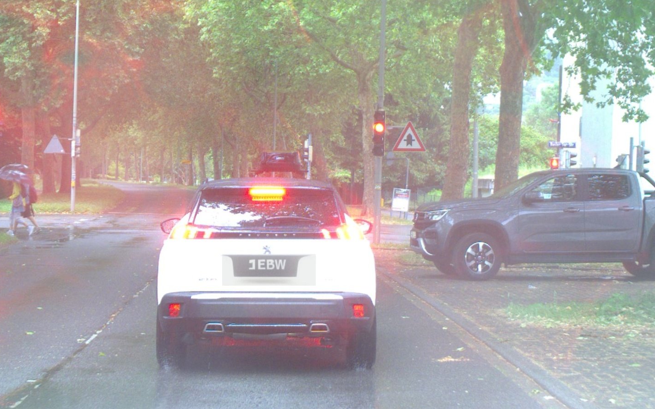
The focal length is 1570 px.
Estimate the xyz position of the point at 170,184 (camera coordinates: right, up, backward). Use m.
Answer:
(-1.19, 0.15, -11.92)

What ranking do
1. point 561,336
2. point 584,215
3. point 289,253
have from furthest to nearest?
point 584,215 → point 561,336 → point 289,253

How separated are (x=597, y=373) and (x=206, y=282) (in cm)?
330

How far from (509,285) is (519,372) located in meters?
11.2

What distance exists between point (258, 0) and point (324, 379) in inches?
1774

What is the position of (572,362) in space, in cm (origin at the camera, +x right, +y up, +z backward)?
(210, -134, -1351)

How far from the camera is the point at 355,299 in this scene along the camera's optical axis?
1201cm

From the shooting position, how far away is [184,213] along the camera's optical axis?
12.0 meters

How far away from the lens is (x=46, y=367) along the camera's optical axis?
12.1 m

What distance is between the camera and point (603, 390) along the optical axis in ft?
38.5

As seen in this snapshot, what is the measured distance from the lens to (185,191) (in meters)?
12.0

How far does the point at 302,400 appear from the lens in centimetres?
1184

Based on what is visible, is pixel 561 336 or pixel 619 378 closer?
pixel 619 378

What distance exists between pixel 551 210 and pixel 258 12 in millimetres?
35351

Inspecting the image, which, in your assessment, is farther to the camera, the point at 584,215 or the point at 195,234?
the point at 584,215

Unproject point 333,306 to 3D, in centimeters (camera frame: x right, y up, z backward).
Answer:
(4, -77, -1190)

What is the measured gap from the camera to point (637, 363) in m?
13.5

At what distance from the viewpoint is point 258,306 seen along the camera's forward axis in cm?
1183

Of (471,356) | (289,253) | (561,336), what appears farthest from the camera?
(561,336)

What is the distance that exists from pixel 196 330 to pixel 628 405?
129 inches

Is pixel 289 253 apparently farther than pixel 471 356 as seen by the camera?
No

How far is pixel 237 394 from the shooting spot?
468 inches

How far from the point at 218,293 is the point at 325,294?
2.68 ft
